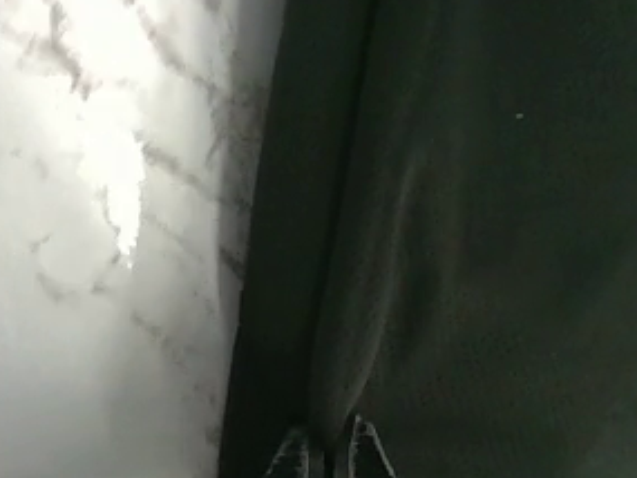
1. Please report the distance between the lens and point <557, 85>.
19.8 cm.
2. Range to point <208, 99>?
13.9 cm.
3. Which is the more faraway one, point <483, 320> or point <300, 275>?
Point <483, 320>.
4. Does point <515, 148> lie farther from the camera than point <191, 186>? Answer yes or no.
Yes.
5. Estimate the distance between the camera and point <566, 211>.
20.6 cm.
6. What is the Euclidean distance between point <566, 211> and point <483, 320>?
3.8 cm.
